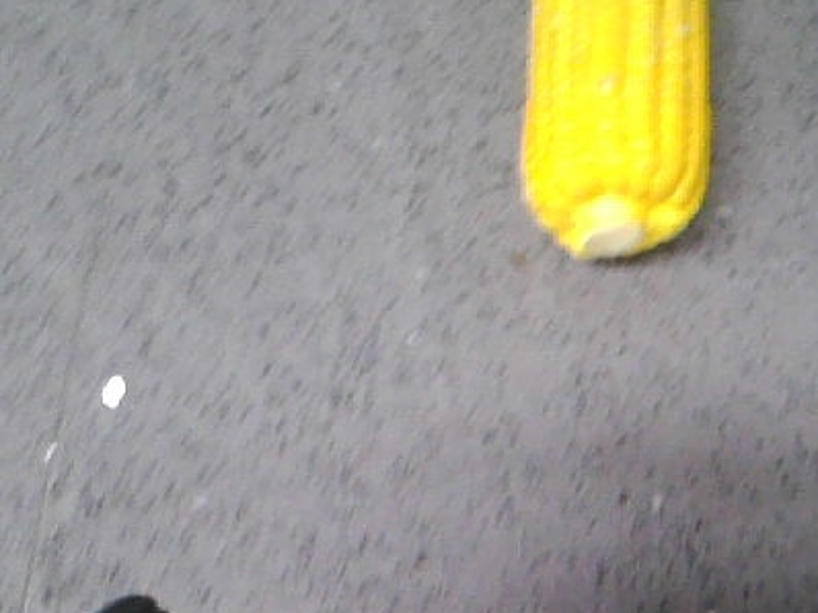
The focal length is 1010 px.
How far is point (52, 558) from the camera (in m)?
0.269
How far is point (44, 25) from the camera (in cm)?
32.5
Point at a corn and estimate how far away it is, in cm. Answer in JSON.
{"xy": [619, 105], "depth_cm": 25.7}
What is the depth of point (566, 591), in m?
0.264
